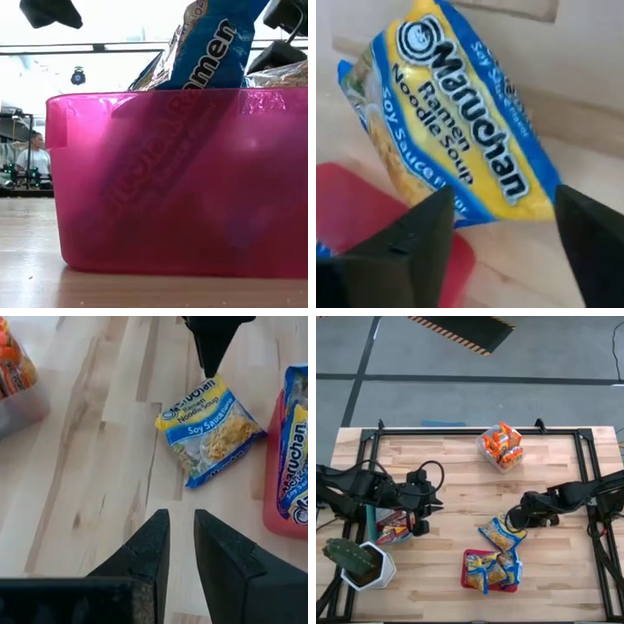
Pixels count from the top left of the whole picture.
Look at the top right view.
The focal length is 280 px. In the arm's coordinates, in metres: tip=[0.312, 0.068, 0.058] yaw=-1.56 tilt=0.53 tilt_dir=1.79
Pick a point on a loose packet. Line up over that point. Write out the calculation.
Loose packet: at (456, 120)
Where the gripper would land: (530, 177)
Error right in the image ≈ -0.038 m
Error up in the image ≈ 0.020 m
Image right, in the arm's axes = (cos(yaw), sin(yaw)) = (cos(-1.56), sin(-1.56)) = (0.011, -1.000)
Image up, in the arm's axes = (-sin(yaw), cos(yaw)) = (1.000, 0.011)
Move = error right * image right + error up * image up = -0.038 * (0.011, -1.000) + 0.020 * (1.000, 0.011) = (0.020, 0.038) m
Goal = tip + move = (0.312, 0.068) + (0.020, 0.038) = (0.332, 0.106) m
Distance to move = sqrt(0.020^2 + 0.038^2) = 0.043 m
Already lined up (within 0.02 m)? 0.043 >= 0.02, so no
